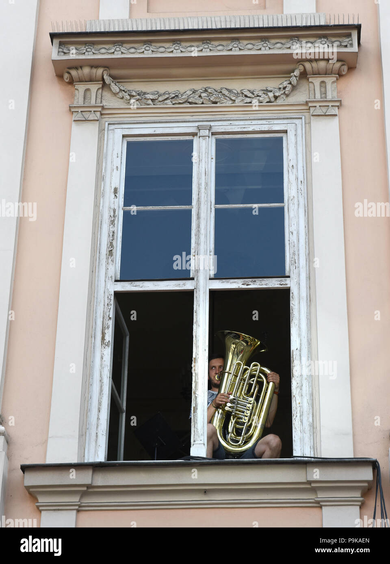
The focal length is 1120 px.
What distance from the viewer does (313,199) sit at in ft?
24.8

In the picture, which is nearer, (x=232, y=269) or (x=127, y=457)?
(x=232, y=269)

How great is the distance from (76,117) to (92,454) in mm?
2484

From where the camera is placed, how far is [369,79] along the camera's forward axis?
316 inches

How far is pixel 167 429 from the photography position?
8.45 meters

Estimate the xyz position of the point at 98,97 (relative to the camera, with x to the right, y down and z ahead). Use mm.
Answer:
(-697, -1327, 8086)

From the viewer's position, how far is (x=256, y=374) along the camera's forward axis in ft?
26.4

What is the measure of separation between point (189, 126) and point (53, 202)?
1.11 metres

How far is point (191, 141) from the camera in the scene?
314 inches

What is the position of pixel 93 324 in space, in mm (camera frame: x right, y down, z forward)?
(-663, 277, 7328)

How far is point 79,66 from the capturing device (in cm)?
816

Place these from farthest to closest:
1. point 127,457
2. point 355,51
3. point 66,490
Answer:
point 127,457 → point 355,51 → point 66,490

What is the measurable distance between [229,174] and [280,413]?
5513mm

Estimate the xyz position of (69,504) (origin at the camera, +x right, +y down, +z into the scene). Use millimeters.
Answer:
(-742, 1317, 6633)

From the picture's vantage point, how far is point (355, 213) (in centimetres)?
750

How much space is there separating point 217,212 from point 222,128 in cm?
64

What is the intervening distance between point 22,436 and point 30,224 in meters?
1.51

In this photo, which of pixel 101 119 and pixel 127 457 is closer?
pixel 101 119

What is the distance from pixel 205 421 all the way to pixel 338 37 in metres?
2.96

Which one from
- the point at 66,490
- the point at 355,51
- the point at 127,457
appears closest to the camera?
the point at 66,490

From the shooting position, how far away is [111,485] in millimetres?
6625

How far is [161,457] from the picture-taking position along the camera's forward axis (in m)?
8.62
